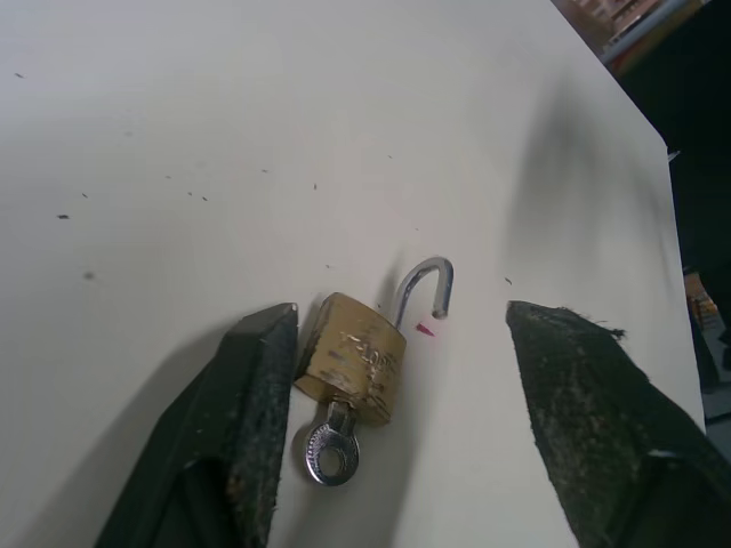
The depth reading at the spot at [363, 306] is 11.1 centimeters.
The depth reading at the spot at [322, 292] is 11.9 centimeters.
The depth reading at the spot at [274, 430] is 8.0 centimeters.
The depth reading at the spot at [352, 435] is 10.3 centimeters.
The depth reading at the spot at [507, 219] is 20.0 centimeters.
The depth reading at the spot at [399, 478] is 10.9 centimeters.
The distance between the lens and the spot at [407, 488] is 10.9 centimeters.
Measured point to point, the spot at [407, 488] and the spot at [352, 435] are 2.1 centimeters apart.
